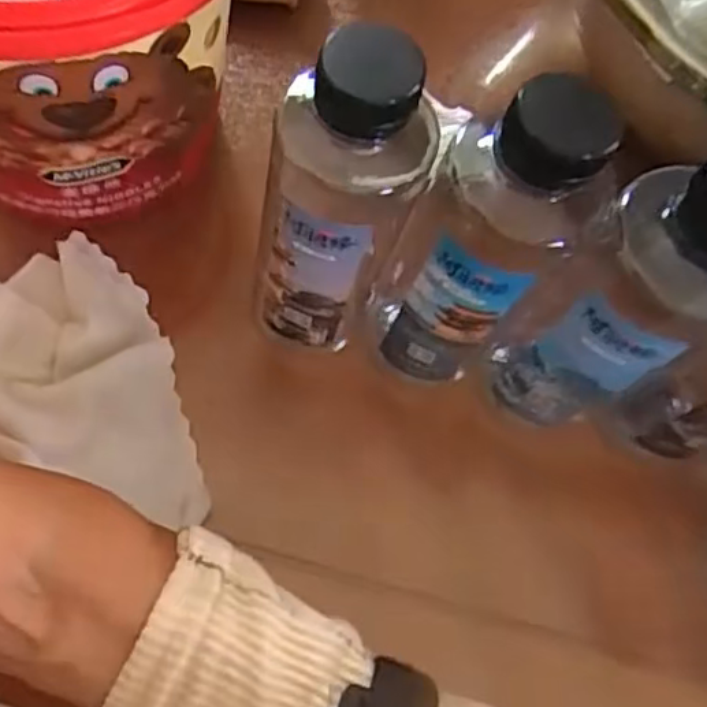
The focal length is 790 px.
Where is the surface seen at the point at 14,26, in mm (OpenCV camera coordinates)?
(-110, -106, 233)

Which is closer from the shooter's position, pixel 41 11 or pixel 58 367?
pixel 41 11

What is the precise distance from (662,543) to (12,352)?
14.63 inches

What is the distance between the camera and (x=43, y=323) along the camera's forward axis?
13.29 inches

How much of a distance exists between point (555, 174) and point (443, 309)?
0.080m

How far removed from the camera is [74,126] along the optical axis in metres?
0.298

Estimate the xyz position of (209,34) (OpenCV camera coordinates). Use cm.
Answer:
(-6.0, -13.4, 31.3)

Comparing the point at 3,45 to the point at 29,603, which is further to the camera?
the point at 29,603

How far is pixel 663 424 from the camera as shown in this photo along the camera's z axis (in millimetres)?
348

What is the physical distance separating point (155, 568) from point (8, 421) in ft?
0.325

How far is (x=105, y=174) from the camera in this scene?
0.337 metres

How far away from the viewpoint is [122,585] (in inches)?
10.67

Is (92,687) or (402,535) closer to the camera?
(92,687)

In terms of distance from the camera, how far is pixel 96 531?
0.906 ft

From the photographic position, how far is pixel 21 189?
0.345 meters

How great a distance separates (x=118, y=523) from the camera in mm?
283

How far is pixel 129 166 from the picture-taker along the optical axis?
338mm

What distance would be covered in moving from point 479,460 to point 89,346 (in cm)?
26.4

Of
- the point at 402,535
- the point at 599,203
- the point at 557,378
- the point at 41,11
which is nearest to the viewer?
the point at 41,11

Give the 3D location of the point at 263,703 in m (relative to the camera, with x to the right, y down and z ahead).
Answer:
(-0.031, 0.113, 0.272)

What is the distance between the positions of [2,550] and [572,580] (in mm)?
364

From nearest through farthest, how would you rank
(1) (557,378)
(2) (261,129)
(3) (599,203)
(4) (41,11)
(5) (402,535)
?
(4) (41,11) < (3) (599,203) < (1) (557,378) < (2) (261,129) < (5) (402,535)

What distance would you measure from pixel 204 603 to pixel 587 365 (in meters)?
0.160
